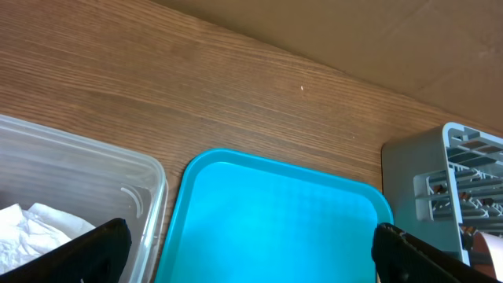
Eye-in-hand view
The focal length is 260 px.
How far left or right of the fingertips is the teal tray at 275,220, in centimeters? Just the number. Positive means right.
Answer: 3.1
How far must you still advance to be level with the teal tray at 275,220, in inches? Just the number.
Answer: 7.2
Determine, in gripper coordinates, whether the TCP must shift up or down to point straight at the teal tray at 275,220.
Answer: down
